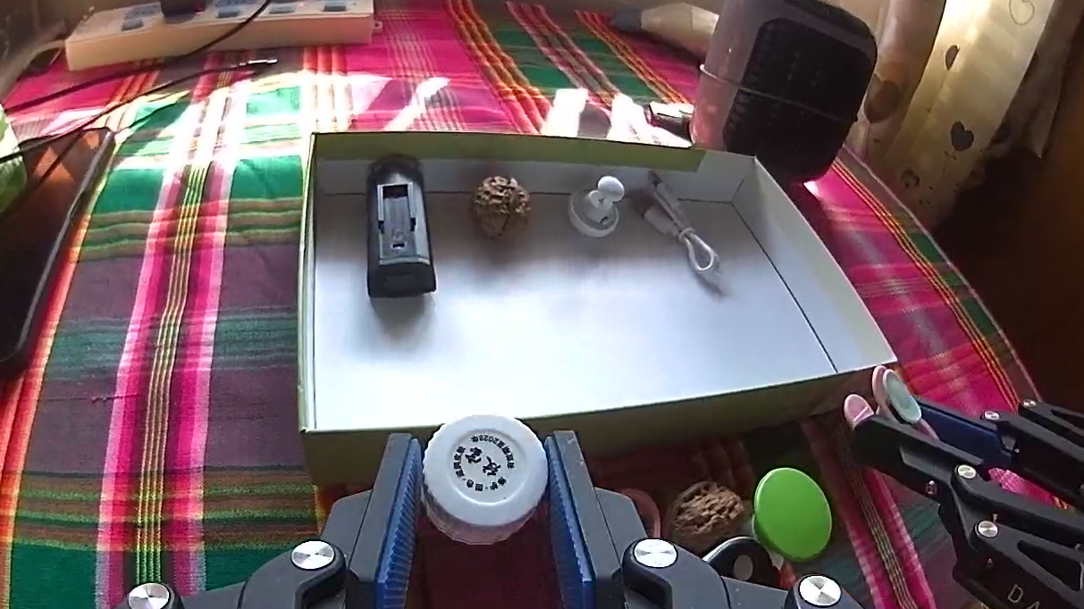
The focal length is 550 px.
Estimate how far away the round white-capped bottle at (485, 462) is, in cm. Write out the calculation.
Physical size ≈ 2.8 cm
Edge pixels: (485, 414), (485, 544)
Apparent size = 544 − 414 = 130 px
Distance = focal length × physical size / apparent size = 550 × 2.8 / 130 = 11.8 cm
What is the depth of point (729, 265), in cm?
26.5
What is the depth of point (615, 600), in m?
0.071
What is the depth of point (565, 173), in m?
0.267
